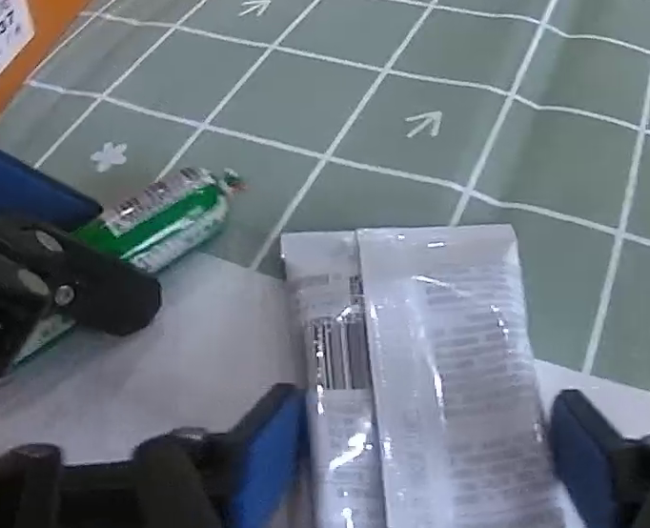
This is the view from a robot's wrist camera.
Q: What is the true 3D distance from pixel (613,321) to the silver snack packet at (439,387)? Roughly is fine.
A: 6cm
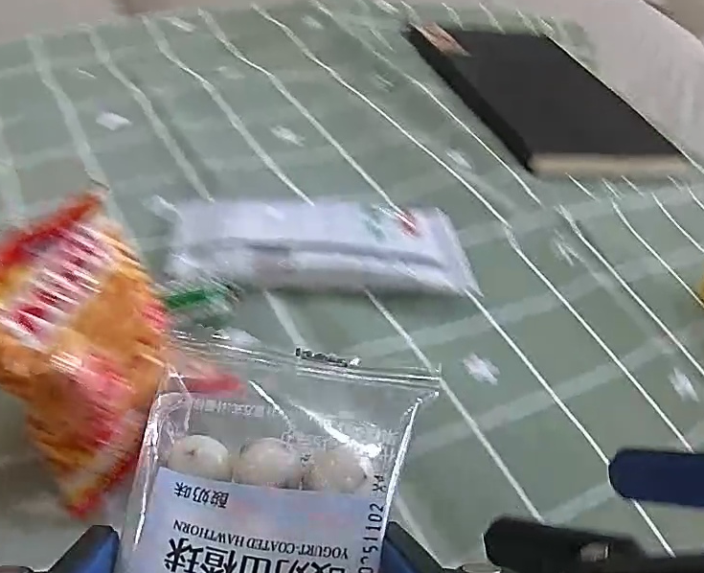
Q: What is the true 3D distance from pixel (249,268) to pixel (71,487)? Roughly is fine.
A: 13cm
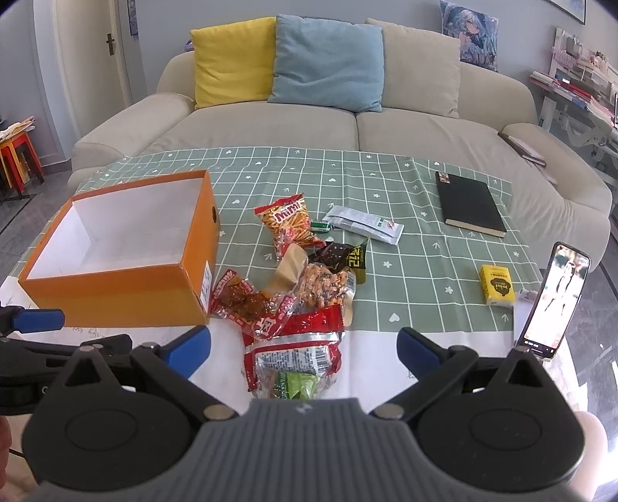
Q: What is the true 3D distance from the sofa at (270,127) to pixel (401,302)? Roughly is fine.
A: 70cm
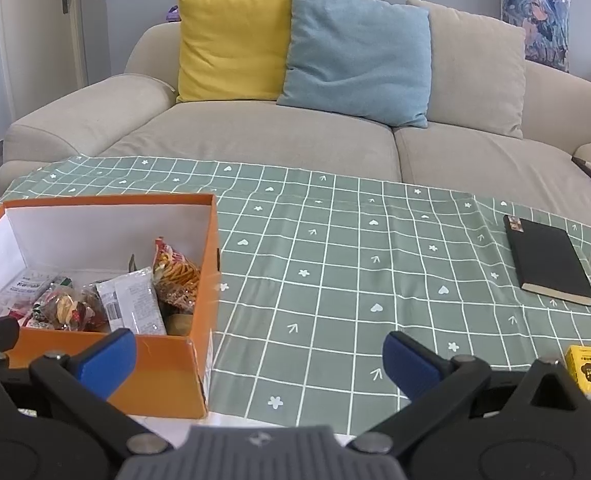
Q: What is the true 3D distance from the black notebook at (548,258) to the green checked tablecloth at (318,255)? Roughly is fine.
A: 39cm
